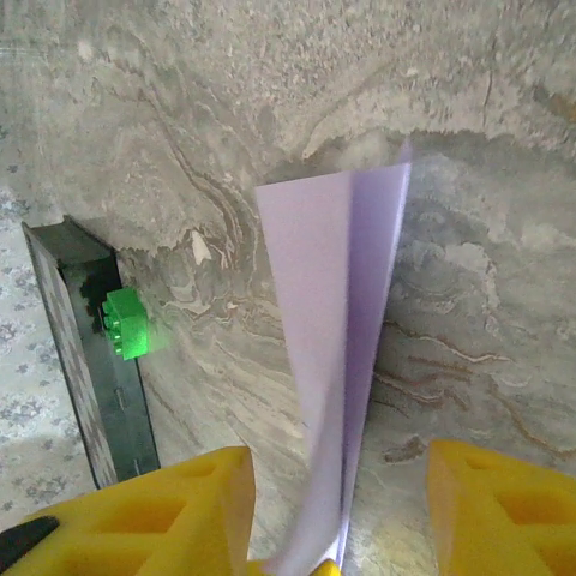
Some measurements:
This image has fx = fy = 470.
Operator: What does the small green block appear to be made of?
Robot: Plastic
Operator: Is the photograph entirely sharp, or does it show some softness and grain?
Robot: The photograph shows some softness and visible grain.
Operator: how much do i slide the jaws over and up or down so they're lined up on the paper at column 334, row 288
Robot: 0.1 cm to the left, 0.4 cm up
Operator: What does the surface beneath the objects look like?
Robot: A grey, marbled, stone-like surface
